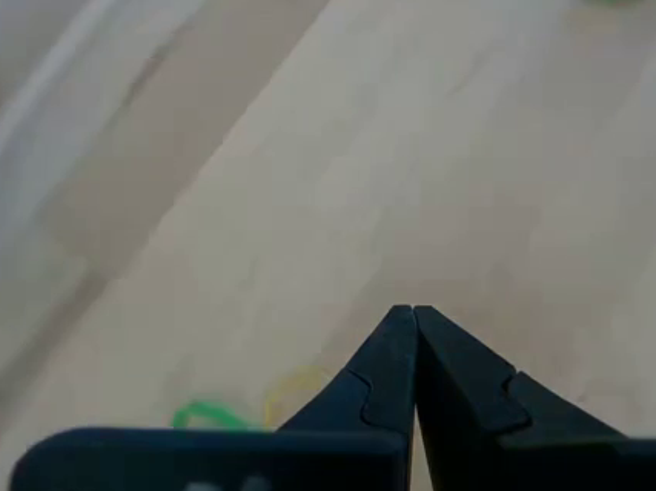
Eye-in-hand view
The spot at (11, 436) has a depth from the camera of 227 millimetres.
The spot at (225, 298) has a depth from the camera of 228 millimetres.
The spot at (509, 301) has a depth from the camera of 223 millimetres.
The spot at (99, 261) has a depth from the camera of 232 millimetres.
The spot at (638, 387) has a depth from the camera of 217 millimetres.
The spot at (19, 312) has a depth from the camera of 231 millimetres.
